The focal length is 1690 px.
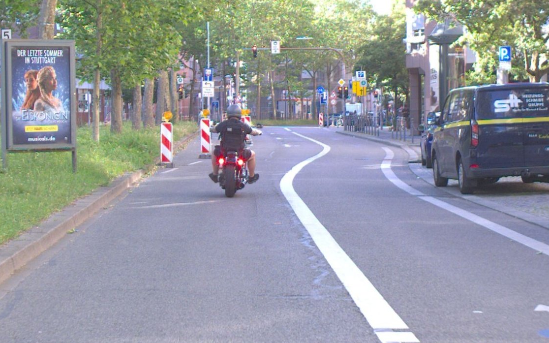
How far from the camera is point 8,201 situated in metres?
20.8

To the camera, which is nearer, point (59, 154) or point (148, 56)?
point (59, 154)

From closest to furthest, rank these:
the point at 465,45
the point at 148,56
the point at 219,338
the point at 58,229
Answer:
the point at 219,338 → the point at 58,229 → the point at 148,56 → the point at 465,45

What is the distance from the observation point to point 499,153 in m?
29.4

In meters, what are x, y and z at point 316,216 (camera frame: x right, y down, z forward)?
(0.58, 0.62, 23.66)

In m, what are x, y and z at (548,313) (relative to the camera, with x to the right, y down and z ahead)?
(2.03, 1.04, 12.54)

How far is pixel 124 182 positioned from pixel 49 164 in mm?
1601

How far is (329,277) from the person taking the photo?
49.6ft

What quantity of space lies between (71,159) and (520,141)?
8292 millimetres

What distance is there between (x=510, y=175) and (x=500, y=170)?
205mm

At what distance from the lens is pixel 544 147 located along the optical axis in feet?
96.6

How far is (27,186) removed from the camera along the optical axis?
24.6 metres

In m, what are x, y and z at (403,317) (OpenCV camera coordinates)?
(0.93, 1.05, 12.26)

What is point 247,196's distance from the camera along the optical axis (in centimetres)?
2830

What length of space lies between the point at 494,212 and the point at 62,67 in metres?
9.14

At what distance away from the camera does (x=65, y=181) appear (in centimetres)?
2706

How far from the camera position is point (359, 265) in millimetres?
16248

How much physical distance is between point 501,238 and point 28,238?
567cm

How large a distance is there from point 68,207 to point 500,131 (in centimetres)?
1011

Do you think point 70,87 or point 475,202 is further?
point 70,87

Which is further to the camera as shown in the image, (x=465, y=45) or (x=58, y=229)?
(x=465, y=45)

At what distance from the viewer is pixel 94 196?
25.0 metres

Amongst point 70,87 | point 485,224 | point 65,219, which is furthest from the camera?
point 70,87
